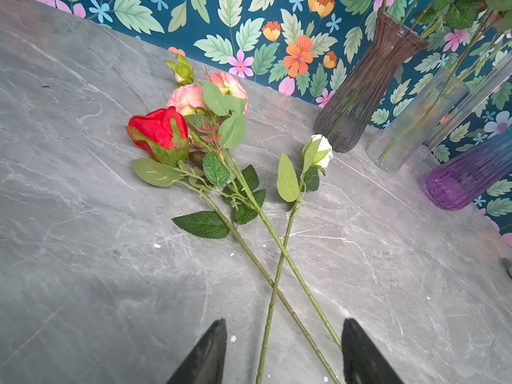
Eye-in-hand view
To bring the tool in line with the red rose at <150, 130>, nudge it left.
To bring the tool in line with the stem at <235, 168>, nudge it left.
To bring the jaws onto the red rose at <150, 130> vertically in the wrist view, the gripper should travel 5 cm up.
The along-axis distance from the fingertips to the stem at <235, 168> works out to 19 cm.
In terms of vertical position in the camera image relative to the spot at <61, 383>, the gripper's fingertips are further up.
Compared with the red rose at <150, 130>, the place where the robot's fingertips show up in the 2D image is lower.
